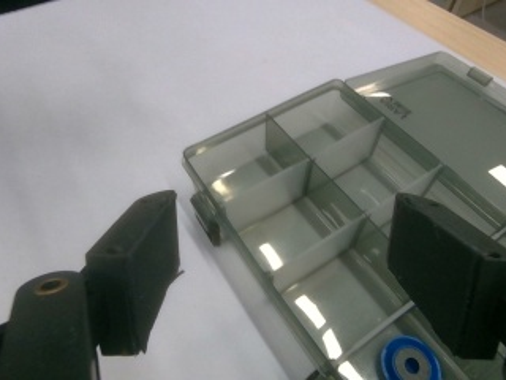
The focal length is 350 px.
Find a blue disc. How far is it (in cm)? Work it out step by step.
Pixel: (410, 363)
Opposite edges: (381, 357), (437, 357)
Apparent size = 437 - 381 = 56 px
Actual size ~ 2.8 cm
Depth = focal length * actual size / apparent size = 350 * 2.8 / 56 = 17.5 cm
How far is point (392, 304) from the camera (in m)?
0.199
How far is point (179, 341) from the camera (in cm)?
19.1
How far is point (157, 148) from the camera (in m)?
0.272
